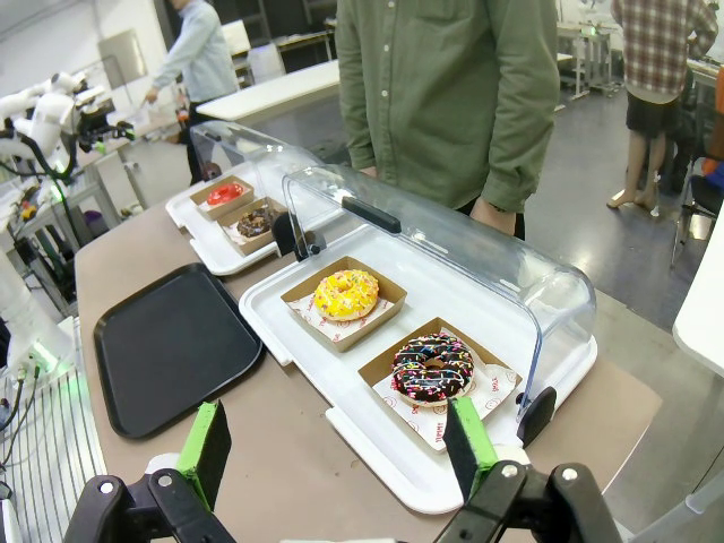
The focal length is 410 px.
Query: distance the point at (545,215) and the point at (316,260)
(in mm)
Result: Around 1781 mm
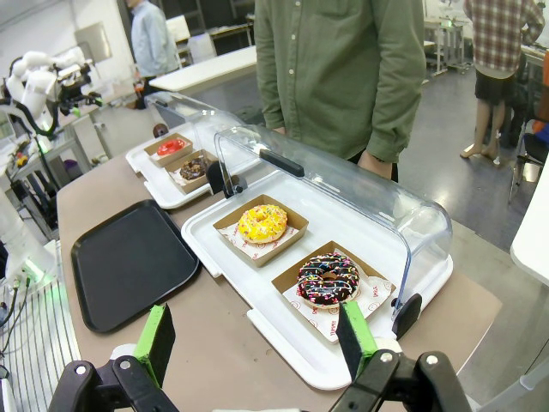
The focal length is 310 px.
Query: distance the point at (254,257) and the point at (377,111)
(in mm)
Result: Around 386 mm
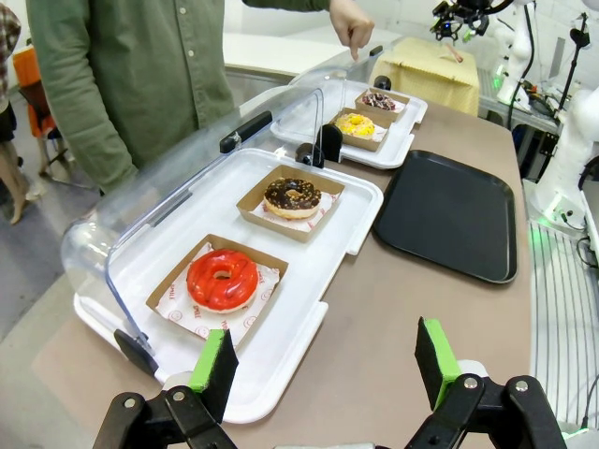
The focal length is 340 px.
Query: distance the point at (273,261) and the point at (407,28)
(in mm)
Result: Around 2417 mm
